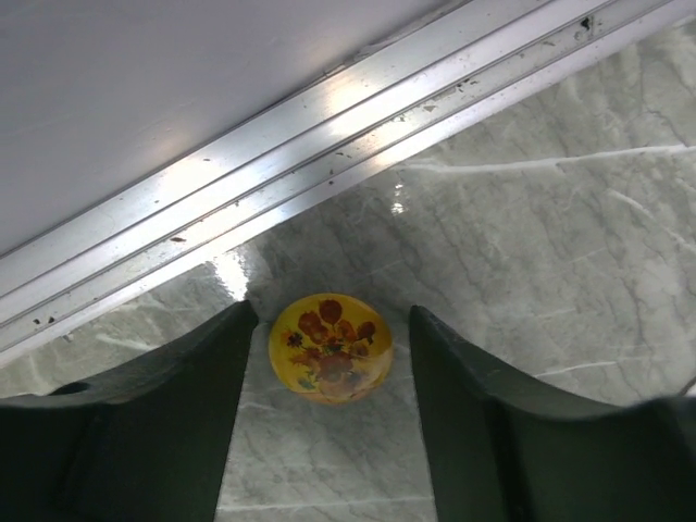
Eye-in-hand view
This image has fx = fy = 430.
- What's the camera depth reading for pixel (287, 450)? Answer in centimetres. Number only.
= 16.3
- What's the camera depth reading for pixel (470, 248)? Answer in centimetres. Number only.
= 14.9
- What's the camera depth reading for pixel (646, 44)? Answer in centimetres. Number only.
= 13.6
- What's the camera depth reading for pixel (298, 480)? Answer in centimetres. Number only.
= 16.5
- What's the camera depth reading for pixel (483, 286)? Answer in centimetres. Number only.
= 15.1
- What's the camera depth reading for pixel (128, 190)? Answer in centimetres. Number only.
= 14.8
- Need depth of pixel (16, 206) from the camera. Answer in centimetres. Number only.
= 14.8
